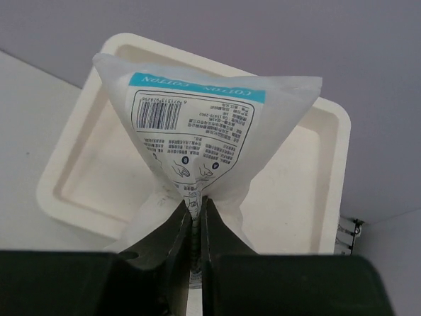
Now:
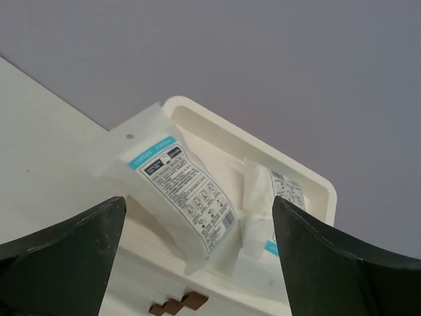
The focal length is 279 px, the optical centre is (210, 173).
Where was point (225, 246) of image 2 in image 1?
hidden
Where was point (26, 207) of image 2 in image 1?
[11, 191]
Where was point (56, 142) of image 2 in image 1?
[31, 119]
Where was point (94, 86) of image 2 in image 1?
[48, 45]
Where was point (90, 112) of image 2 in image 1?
[60, 77]
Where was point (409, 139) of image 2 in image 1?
out of view
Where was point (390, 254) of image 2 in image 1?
on the gripper
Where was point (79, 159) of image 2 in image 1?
[57, 132]
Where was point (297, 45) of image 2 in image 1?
out of view
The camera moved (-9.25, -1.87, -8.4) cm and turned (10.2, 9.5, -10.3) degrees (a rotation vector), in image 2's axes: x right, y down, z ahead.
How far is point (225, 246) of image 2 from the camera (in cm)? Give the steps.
In image 1: hidden, so can't triangulate
Estimated depth ≈ 32.2 cm
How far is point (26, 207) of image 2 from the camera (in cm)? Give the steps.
In image 1: (11, 191)
Lens distortion: small
Without the rotation = (11, 191) rotated by (-10.2, -9.5, 10.3) degrees = (-78, 201)
Parallax in x = -78 - 26 = -104 px
Pixels from centre = -78 - 210 = -288 px
Depth = (focal length * move right - pixels from centre * move ahead) / parallax = (279 * (-9.25) - (-288) * (-8.4)) / (-104) = (-2580.75 - 2419.2) / (-104) = -4999.95 / (-104) = 48.1 cm
